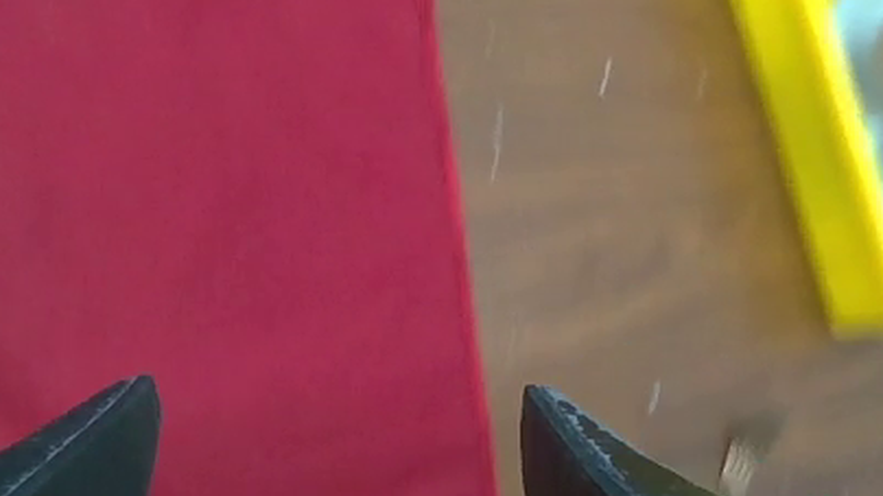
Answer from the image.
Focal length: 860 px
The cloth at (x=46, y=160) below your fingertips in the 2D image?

No.

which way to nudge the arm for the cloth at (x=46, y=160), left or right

To bring the tool in line with the cloth at (x=46, y=160), nudge it left.

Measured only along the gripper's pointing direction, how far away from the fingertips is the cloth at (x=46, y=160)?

In the gripper's forward direction, the gap from the tips to the cloth at (x=46, y=160) measures 0.188 m.

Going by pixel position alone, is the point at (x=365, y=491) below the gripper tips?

Yes.

